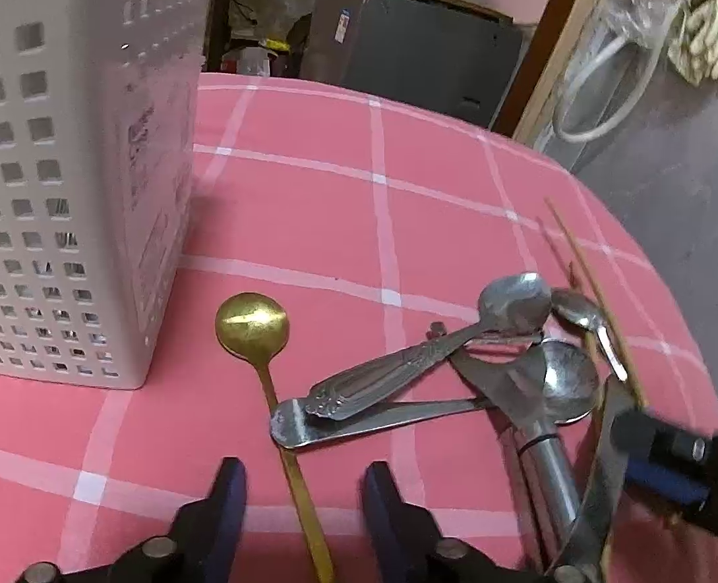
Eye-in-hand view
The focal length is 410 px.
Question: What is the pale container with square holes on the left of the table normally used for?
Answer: Holding and storing small items

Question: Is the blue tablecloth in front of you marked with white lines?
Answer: The tablecloth does have white lines, but it is pink rather than blue.

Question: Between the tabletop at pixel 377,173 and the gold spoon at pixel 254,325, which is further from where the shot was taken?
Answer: tabletop

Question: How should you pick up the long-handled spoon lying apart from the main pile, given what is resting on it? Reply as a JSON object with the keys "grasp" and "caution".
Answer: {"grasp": "close the jaws across the thin handle near the bowl, clear of the other utensil", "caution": "another utensil's handle lies across it, so move that aside first or slide the spoon out slowly"}

